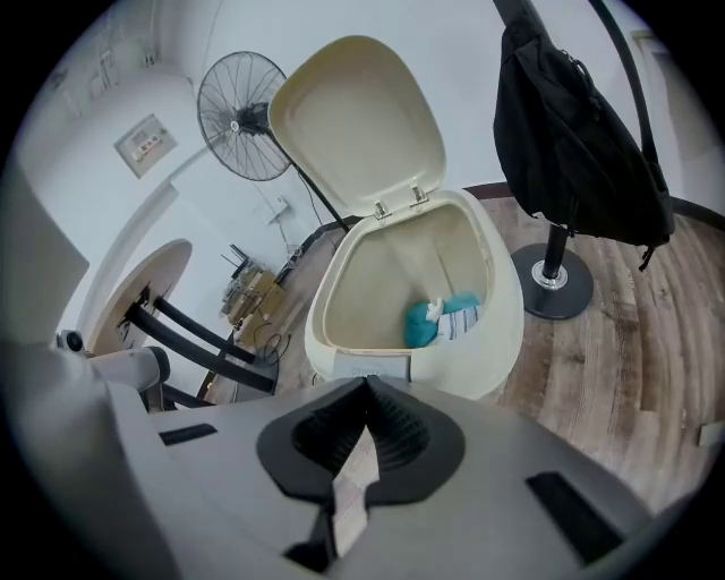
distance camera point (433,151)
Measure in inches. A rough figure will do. 7 inches
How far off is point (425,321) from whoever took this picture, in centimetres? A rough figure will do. 41 centimetres
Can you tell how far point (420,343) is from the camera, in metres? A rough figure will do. 0.41 metres
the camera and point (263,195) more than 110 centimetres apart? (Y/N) Y
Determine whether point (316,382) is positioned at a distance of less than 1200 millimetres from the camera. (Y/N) Y
